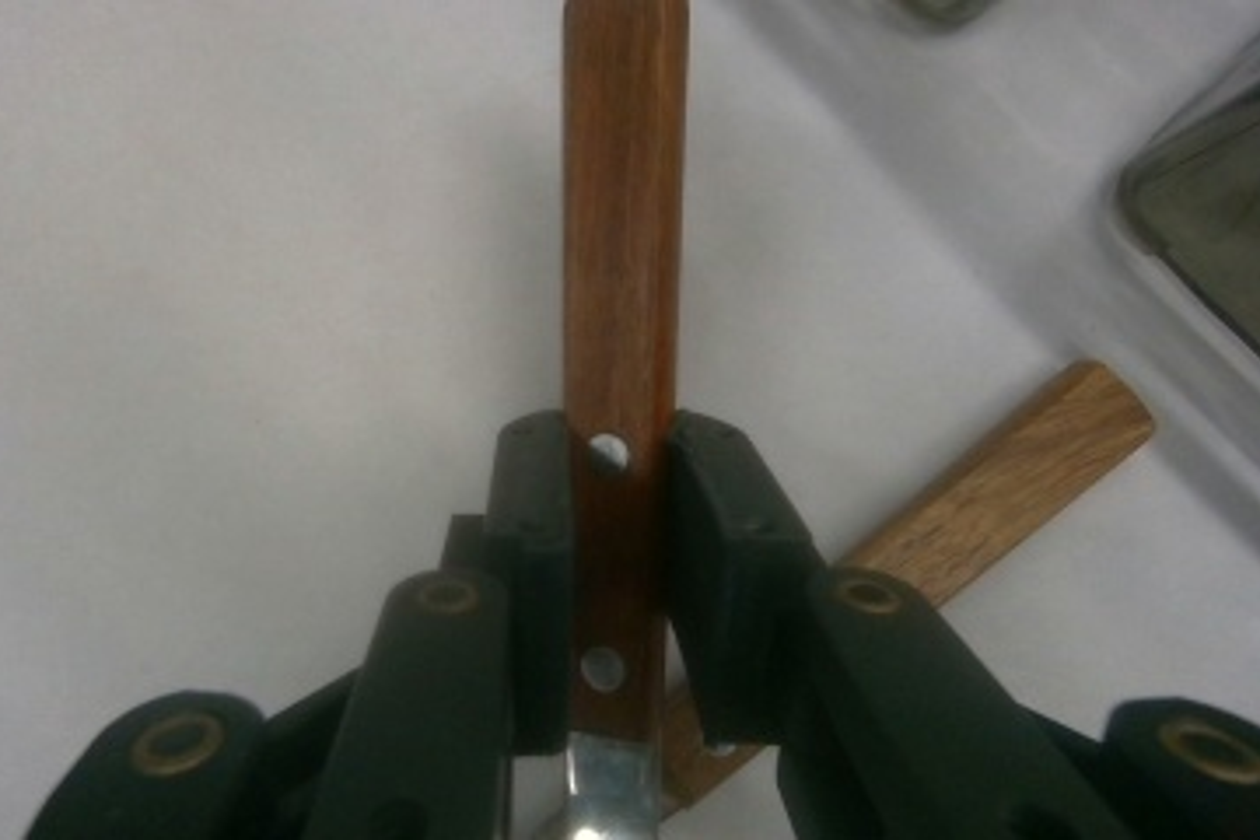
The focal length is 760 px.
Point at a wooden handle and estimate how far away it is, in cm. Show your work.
Pixel: (607, 330)
Endpoints: (564, 367), (672, 371)
Size in pixels = √((672 - 564)² + (371 - 367)²) = 108 px
Physical size ≈ 1.2 cm
Distance from the camera = focal length × physical size / size in pixels = 760 × 1.2 / 108 = 8.4 cm
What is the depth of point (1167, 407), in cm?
13.2
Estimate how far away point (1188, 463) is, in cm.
13.1
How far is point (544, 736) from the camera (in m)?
0.072
